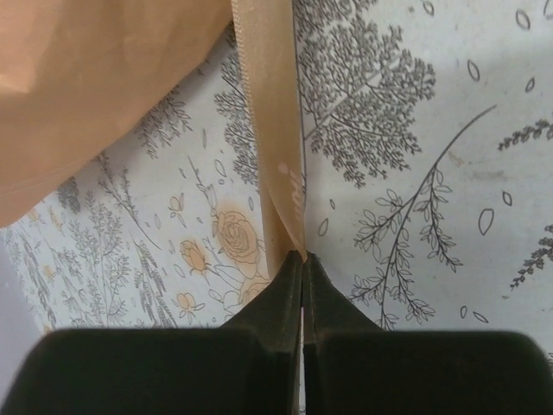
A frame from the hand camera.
Camera distance of point (0, 367), in mm?
Around 437 millimeters.

Judging from the image, how far is point (0, 367) from point (130, 149), in mm?
Around 382 millimeters.

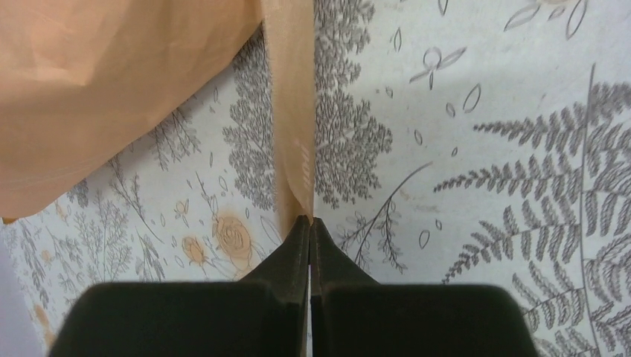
Camera distance of point (271, 131), in mm?
Around 157 millimeters.

Judging from the image, how far is point (177, 200) from point (444, 276), in mm?
Around 162 millimeters.

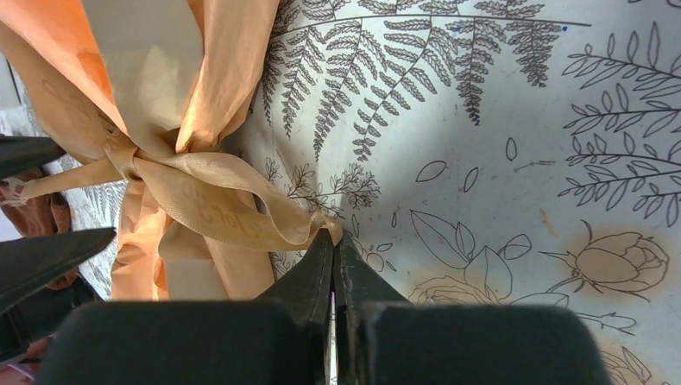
Camera distance of point (173, 337), in mm?
Around 32 millimeters.

Judging from the image, how far is point (368, 236) from point (198, 80), in mm?
Around 85 millimeters.

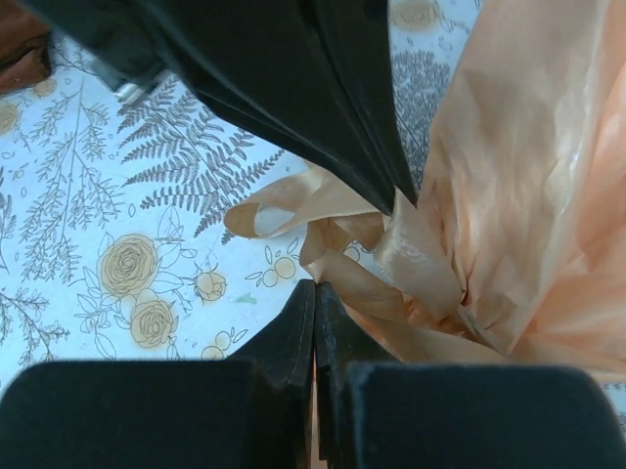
Camera distance of point (522, 36), in mm?
Around 163 millimeters.

Judging from the image, how far is point (115, 268) from point (606, 172), in mm?
Around 255 millimeters.

